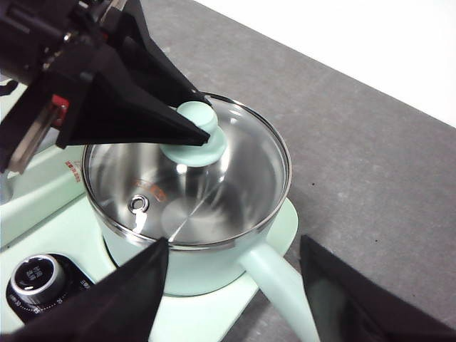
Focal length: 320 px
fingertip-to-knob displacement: 14.7cm to the left, 9.0cm down, 9.2cm forward
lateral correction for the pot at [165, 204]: left
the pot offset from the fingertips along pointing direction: 13.9cm
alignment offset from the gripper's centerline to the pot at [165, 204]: 5.8cm to the left, 5.4cm down
